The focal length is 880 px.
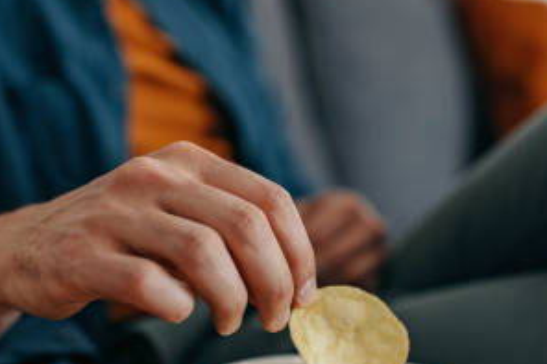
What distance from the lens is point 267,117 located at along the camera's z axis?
1.36m

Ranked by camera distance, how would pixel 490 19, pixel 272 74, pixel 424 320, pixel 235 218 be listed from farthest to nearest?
1. pixel 490 19
2. pixel 272 74
3. pixel 424 320
4. pixel 235 218

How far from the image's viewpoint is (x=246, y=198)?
0.50 metres

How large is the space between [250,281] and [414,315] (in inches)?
13.1

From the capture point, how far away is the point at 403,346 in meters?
0.55

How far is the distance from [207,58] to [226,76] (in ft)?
0.12

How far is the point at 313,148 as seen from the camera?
1.62 m

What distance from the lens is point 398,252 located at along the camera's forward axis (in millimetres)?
1045

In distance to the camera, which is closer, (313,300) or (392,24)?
(313,300)

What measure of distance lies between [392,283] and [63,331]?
43 cm

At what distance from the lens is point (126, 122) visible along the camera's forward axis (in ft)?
3.43

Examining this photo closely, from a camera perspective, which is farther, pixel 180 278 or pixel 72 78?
pixel 72 78

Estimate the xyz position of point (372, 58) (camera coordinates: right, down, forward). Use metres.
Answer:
(0.20, -0.25, 1.76)

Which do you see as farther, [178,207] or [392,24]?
[392,24]

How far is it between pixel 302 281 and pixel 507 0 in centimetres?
164

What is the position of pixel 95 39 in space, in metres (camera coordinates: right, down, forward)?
(-0.20, -0.16, 1.04)

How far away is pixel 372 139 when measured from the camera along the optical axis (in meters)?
1.70

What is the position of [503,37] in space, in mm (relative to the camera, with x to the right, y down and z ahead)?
(509, -319, 1935)

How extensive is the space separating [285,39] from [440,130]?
396 mm

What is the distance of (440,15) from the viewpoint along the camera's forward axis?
6.52 ft

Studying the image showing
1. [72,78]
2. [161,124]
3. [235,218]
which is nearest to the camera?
[235,218]

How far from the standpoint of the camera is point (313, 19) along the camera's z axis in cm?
174

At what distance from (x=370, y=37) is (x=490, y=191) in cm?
94
